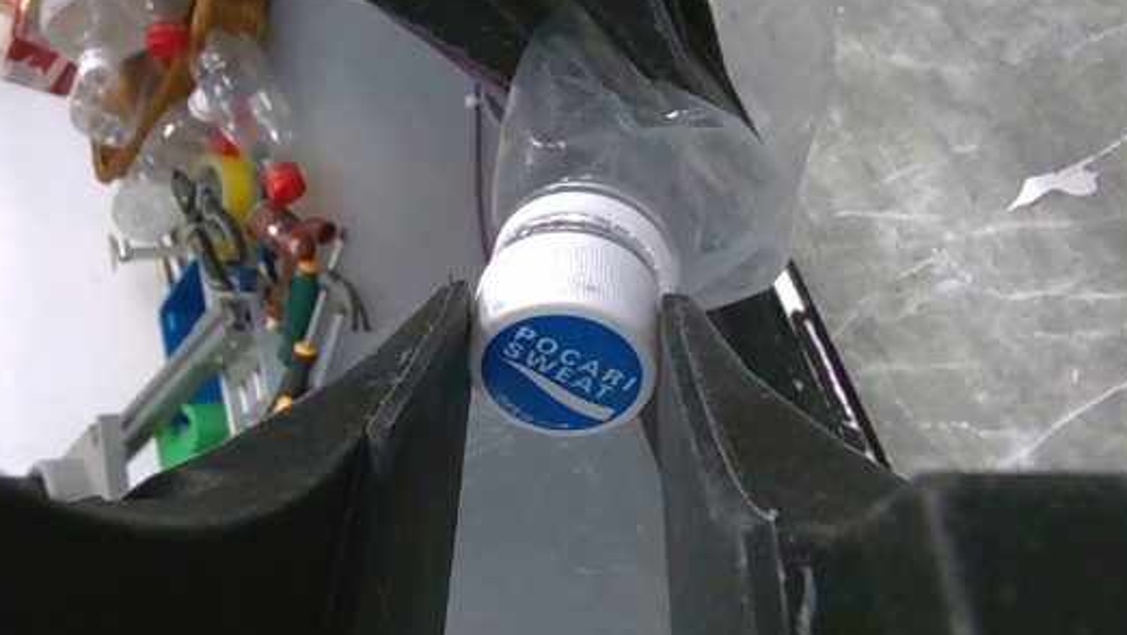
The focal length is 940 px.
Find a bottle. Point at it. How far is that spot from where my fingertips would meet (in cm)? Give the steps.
Where the fingertips would meet: pixel (565, 310), depth ≈ 14.9 cm
Bottle: pixel (238, 98), depth ≈ 79.5 cm
Ahead = object depth - fingertip depth = 79.5 - 14.9 = 64.6 cm
Right of the fingertips ≈ -30.3 cm
Down from the fingertips ≈ -9.8 cm
Distance = √(ahead² + right² + down²) = √(64.6² + (-30.3)² + (-9.8)²) = 72.0 cm
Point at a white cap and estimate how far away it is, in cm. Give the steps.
Pixel: (581, 273)
Edge pixels: (545, 433), (596, 192)
Apparent span = √((596 - 545)² + (433 - 192)²) = 246 px
Physical span ≈ 4.0 cm
Distance from the camera = focal length × physical span / apparent span = 940 × 4.0 / 246 = 15.3 cm
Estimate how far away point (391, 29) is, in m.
0.715
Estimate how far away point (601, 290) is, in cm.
14.0
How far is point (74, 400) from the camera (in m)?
2.532
